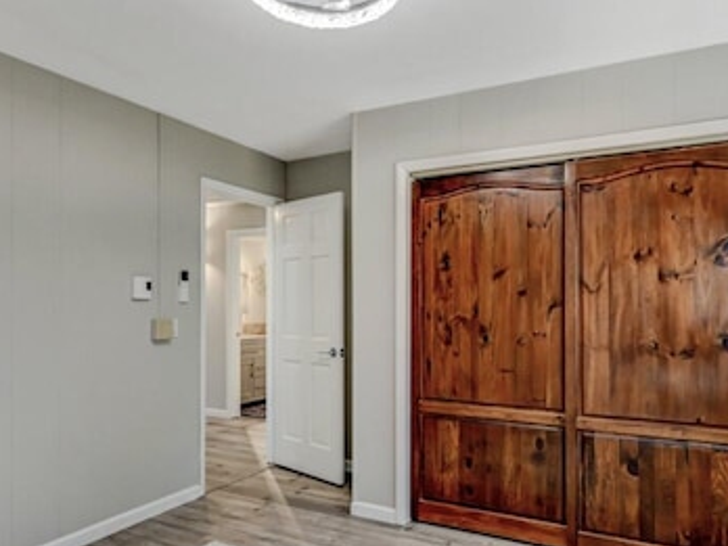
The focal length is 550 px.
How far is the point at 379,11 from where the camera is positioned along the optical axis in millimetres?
1983

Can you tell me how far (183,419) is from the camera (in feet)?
11.7

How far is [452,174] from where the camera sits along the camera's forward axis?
3.17m

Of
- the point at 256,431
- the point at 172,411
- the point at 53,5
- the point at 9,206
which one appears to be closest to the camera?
the point at 53,5

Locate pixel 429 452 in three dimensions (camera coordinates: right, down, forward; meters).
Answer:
(0.40, 1.08, 3.16)

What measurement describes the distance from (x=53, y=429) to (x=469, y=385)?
7.28 ft

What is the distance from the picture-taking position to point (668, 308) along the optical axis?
254cm

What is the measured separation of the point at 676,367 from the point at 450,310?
3.84 ft

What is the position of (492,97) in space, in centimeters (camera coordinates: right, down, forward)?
(71, -94, 302)

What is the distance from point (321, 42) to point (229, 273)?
4125mm

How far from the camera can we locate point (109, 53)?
2.70 meters

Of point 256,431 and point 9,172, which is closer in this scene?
point 9,172

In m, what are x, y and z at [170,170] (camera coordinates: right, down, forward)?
(-1.23, -0.64, 3.59)

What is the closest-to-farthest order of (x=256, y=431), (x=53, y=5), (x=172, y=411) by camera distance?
(x=53, y=5)
(x=172, y=411)
(x=256, y=431)

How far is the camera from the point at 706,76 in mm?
2511

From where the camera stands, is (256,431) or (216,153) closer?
(216,153)

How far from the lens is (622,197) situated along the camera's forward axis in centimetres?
267

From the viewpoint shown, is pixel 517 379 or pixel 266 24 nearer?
pixel 266 24

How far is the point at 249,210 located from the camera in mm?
6160

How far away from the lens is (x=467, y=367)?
305 centimetres

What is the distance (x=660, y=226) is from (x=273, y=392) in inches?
119

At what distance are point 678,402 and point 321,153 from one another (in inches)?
121

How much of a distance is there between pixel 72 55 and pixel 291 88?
3.49 ft
